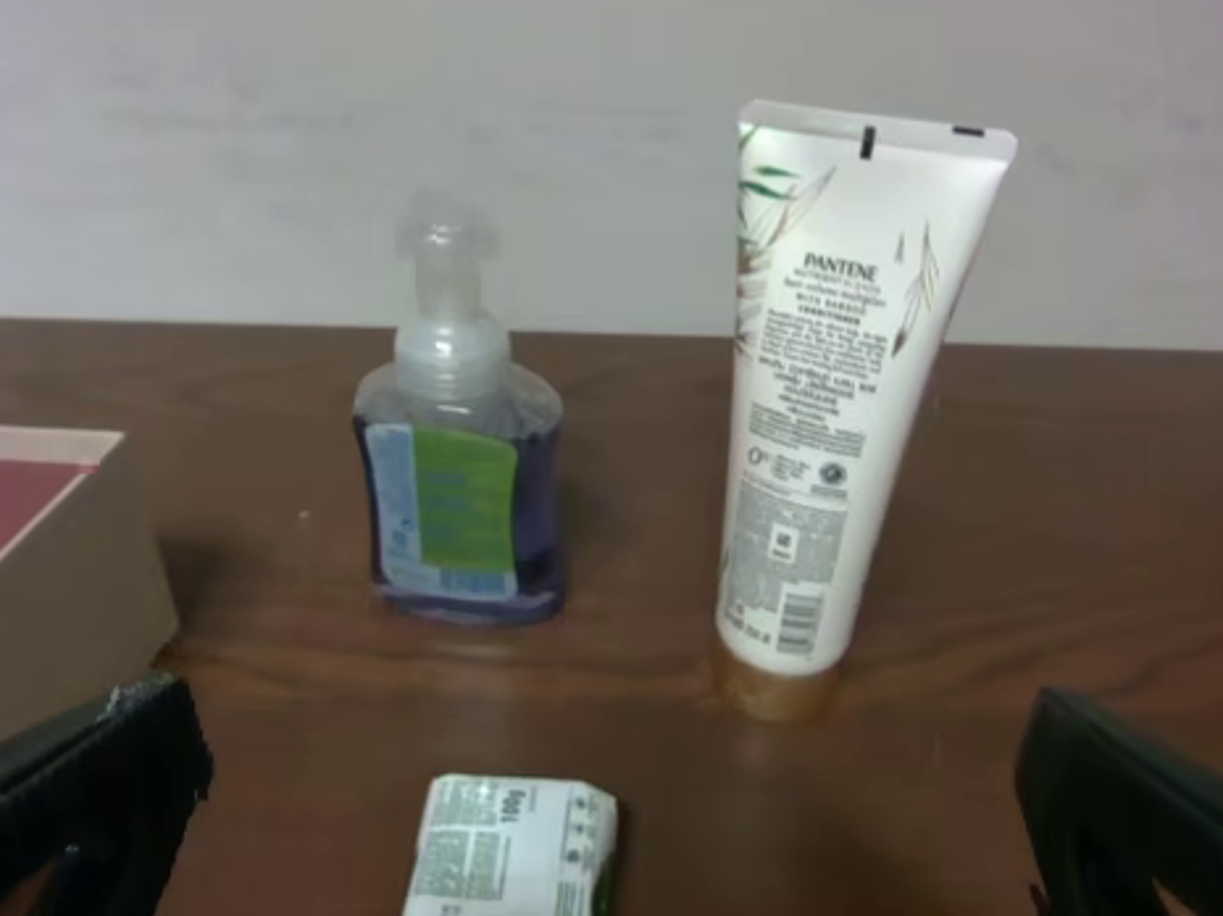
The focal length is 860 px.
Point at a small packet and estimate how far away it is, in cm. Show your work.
Location: (519, 846)
Edges: (416, 844), (616, 844)
Span in pixels = 616 - 416 = 200 px
True span ≈ 5.7 cm
Depth = focal length · true span / span in pixels = 860 · 5.7 / 200 = 24.5 cm
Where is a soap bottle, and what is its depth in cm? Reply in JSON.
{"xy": [461, 469], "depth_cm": 31.2}
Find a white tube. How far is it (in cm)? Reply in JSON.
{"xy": [848, 393], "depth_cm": 25.2}
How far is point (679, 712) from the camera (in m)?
0.320
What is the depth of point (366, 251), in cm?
58.7
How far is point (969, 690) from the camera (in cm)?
33.2
